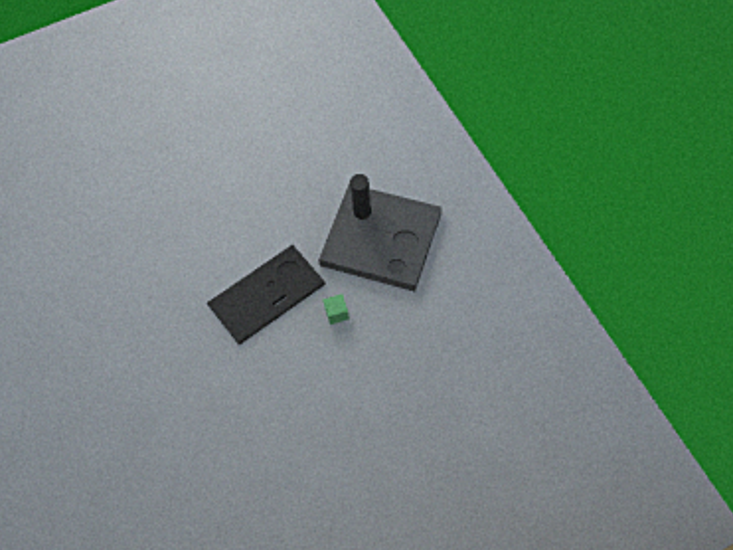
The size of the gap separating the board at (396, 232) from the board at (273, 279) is 0.4 in.
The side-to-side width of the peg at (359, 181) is 0.9 in.
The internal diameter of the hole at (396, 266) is 0.9 in.
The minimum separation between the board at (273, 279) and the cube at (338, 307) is 1.0 in.
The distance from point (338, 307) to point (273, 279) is 4.0 in.
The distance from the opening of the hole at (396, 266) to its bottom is 0.2 in.
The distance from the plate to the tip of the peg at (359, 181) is 2.7 in.
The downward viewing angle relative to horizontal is 62°.
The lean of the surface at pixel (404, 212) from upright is 90°.
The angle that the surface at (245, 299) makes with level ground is 0°.
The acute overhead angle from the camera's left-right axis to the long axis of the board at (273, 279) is 38°.
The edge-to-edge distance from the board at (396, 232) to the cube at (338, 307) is 1.6 in.
